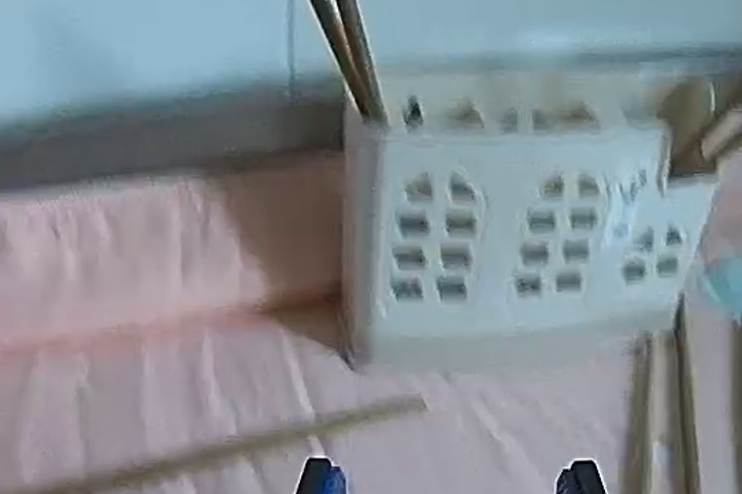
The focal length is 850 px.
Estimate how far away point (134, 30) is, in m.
0.40
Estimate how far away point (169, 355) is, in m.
0.43
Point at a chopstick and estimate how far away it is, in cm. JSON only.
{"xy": [218, 453], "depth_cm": 38.0}
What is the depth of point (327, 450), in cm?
39.0
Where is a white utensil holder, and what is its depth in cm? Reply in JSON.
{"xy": [514, 212], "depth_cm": 39.3}
